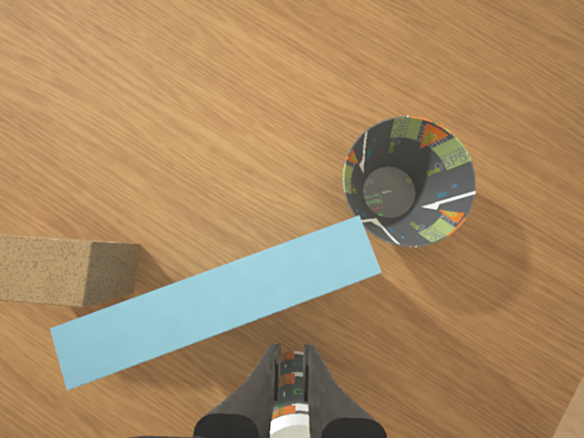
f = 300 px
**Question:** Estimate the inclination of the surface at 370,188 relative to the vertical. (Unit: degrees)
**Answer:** 90

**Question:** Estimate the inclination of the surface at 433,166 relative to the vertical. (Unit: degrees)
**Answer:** 30

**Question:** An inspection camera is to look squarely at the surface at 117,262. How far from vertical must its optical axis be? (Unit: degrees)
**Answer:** 90

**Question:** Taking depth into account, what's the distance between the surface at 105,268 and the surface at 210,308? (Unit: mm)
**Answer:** 141

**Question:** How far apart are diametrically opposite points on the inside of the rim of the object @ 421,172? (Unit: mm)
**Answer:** 112

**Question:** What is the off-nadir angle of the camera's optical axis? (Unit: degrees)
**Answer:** 6

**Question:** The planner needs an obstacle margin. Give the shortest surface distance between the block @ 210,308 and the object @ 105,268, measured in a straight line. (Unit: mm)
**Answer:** 25

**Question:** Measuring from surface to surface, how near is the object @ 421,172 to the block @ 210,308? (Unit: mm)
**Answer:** 17

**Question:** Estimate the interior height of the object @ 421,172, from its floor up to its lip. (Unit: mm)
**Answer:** 53

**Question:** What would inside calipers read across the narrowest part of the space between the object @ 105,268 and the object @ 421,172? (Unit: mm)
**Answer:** 205

